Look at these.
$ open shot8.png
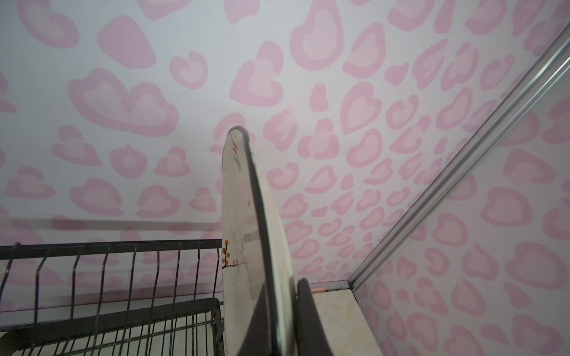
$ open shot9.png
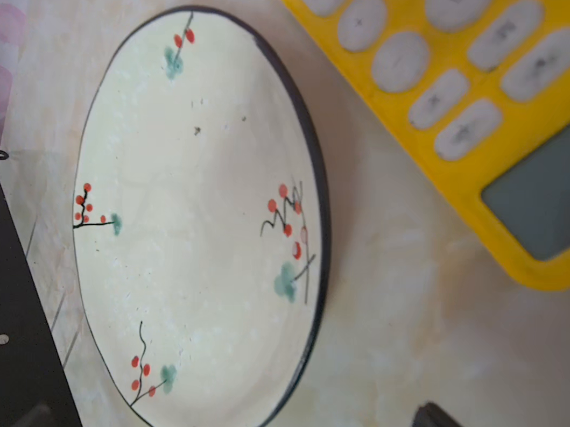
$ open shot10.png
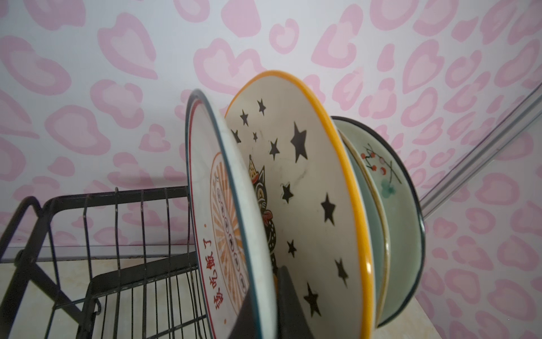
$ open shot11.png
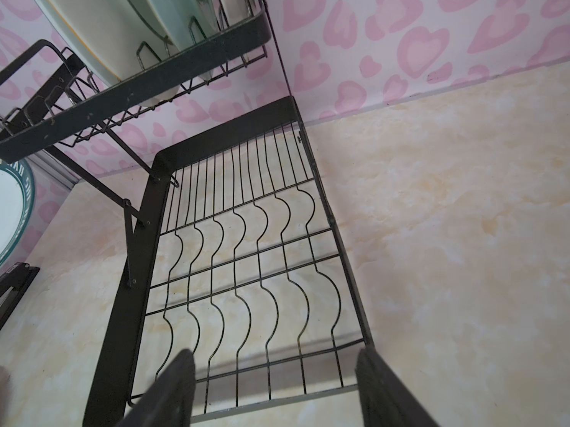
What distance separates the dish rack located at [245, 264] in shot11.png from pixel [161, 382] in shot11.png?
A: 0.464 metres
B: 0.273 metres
B: 0.273 metres

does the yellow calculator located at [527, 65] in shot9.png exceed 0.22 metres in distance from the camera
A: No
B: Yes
A: No

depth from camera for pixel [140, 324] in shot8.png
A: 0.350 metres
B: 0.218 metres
A: 0.350 metres

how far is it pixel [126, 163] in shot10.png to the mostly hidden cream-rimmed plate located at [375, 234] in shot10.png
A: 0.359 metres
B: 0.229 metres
A: 0.359 metres

